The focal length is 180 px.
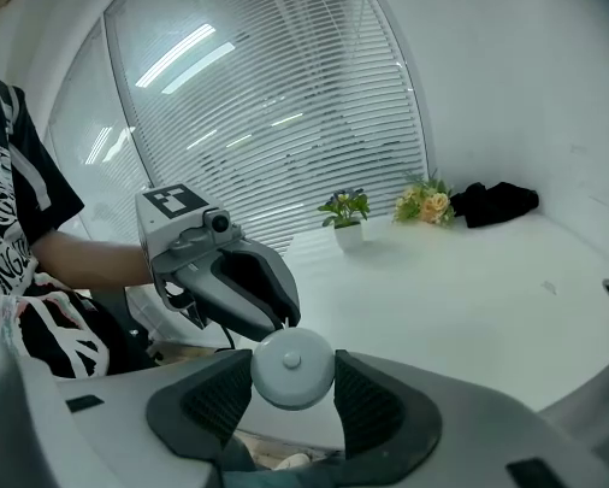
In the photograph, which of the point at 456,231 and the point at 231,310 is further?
the point at 456,231

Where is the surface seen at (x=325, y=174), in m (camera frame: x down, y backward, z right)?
(-0.241, -0.611, 0.073)

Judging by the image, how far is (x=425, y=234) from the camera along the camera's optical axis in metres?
0.417

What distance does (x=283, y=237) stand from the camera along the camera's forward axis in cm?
73.1

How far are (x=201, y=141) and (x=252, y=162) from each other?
23.0 cm

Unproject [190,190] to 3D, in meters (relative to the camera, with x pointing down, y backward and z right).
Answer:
(-0.066, -0.192, -0.134)

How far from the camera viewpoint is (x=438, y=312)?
0.726 ft

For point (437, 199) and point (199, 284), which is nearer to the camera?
point (199, 284)

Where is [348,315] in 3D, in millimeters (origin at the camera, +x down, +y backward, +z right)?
(112, -274, 71)

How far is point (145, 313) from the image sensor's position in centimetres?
127.2

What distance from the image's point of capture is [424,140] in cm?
48.3

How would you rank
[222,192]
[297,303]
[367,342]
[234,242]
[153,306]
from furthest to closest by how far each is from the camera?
1. [153,306]
2. [222,192]
3. [367,342]
4. [234,242]
5. [297,303]

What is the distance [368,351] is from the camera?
0.677 feet

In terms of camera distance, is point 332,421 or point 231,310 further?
point 332,421

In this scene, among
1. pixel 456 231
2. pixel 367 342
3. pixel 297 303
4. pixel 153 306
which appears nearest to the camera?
pixel 297 303

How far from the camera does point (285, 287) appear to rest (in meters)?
0.148

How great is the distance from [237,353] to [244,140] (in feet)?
2.245

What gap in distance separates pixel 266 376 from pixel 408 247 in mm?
404

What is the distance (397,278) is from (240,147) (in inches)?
25.48

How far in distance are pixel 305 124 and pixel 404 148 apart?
1.108 ft

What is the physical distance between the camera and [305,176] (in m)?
0.623

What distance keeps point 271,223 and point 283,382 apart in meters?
0.652

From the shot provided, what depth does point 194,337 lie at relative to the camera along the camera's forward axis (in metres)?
1.274
